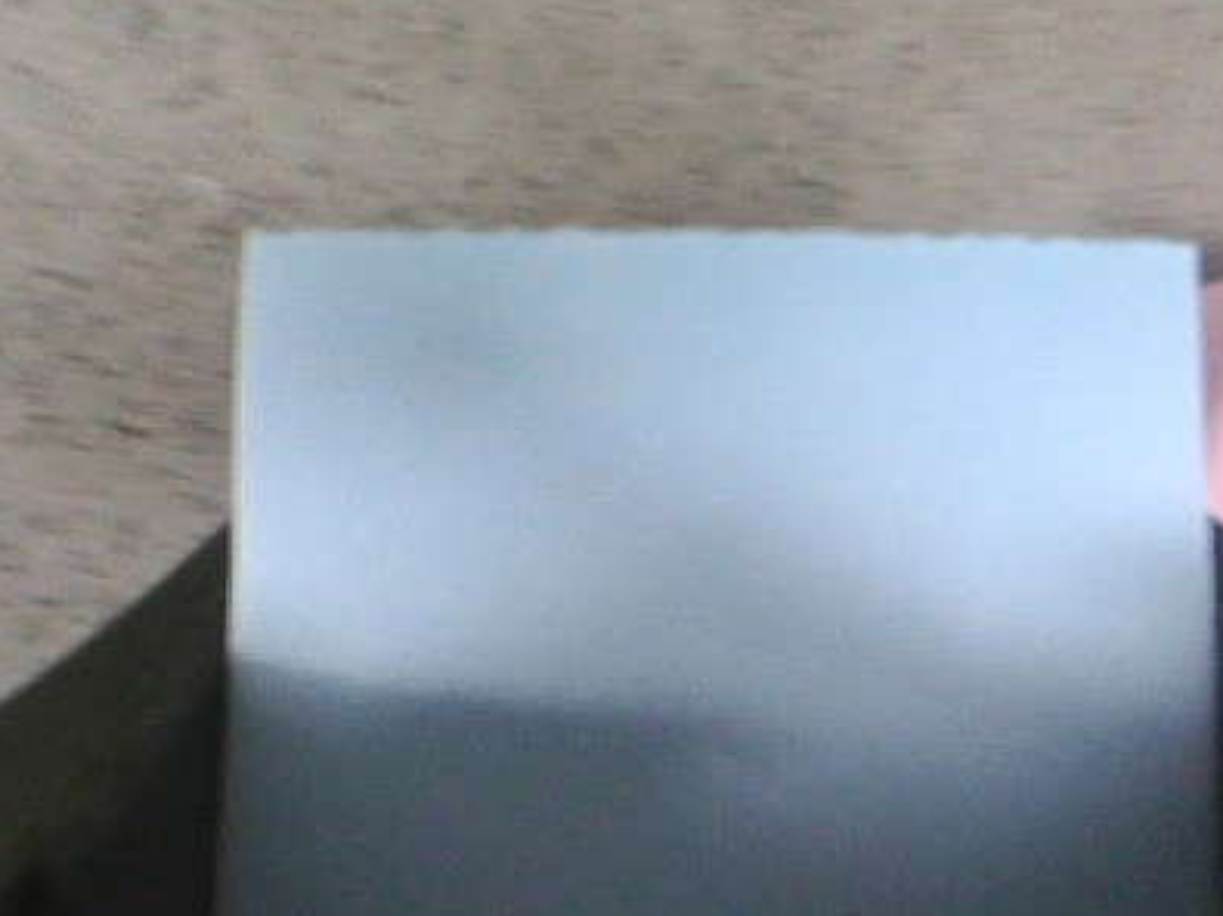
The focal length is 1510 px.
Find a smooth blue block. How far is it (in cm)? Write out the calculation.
Position in the image: (722, 601)
Edge pixels: (233, 640), (1212, 640)
Span in pixels = 1212 − 233 = 979 px
Real span ≈ 6.0 cm
Depth = focal length × real span / span in pixels = 1510 × 6.0 / 979 = 9.3 cm
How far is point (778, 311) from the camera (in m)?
0.095
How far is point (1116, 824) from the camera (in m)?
0.092
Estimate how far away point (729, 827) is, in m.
0.091
